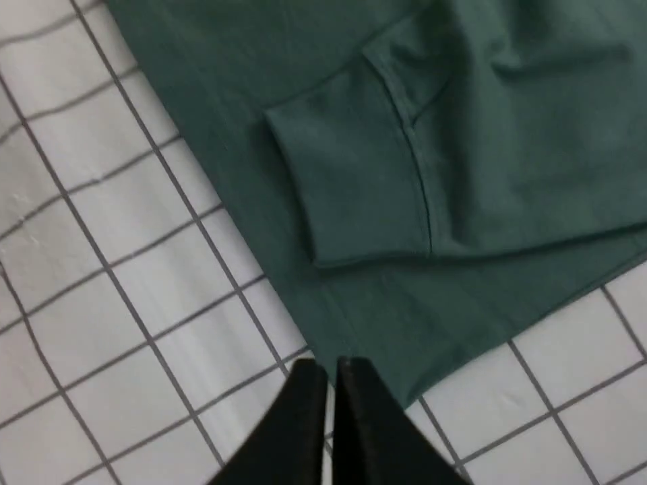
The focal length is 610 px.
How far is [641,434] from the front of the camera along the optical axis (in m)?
0.291

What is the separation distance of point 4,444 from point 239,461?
270 millimetres

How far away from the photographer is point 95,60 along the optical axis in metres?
0.304

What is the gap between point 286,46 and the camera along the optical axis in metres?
0.303

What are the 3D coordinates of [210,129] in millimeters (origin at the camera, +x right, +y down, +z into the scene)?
(-56, -56, 300)

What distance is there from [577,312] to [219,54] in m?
0.215

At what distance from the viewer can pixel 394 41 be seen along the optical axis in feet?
0.989

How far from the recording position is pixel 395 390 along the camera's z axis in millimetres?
291

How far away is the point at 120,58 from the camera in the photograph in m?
0.304

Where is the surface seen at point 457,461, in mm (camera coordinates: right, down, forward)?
(64, 105, 293)

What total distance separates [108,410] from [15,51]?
181 mm

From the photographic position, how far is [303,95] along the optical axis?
0.980ft

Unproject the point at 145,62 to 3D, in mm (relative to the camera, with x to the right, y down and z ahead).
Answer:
(-88, -89, 303)

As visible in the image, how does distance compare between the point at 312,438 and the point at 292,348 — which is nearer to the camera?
the point at 312,438

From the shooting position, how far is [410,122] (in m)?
0.297

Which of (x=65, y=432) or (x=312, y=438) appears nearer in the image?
(x=312, y=438)

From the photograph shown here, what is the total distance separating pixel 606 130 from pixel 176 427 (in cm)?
25.3

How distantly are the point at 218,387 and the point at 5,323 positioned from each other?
0.359 ft

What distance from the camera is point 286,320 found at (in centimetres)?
29.4

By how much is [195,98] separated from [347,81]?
75 mm

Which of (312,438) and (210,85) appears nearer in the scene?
(312,438)
